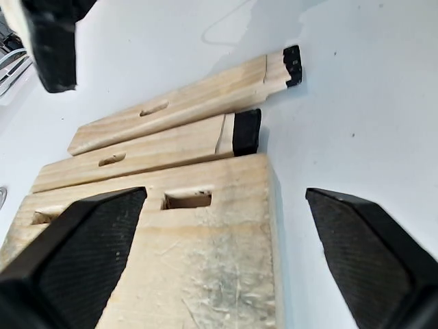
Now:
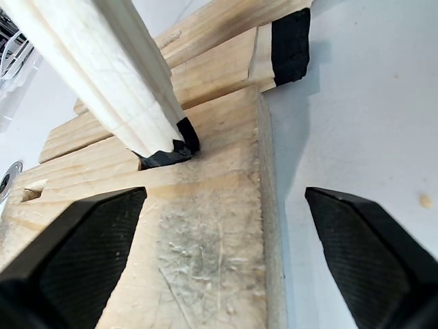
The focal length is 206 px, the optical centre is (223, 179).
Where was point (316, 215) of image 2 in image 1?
on the gripper
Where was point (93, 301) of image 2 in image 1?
on the gripper
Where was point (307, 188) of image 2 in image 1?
on the gripper
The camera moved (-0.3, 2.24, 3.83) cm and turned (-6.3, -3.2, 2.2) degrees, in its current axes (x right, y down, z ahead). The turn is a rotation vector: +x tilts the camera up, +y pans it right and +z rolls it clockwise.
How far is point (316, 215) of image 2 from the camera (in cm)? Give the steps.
Match in image 1: it moves with the camera, so can't triangulate
Depth by eye ≈ 8.6 cm
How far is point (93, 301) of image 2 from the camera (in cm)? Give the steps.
Match in image 1: it moves with the camera, so can't triangulate
Depth by eye ≈ 6.2 cm
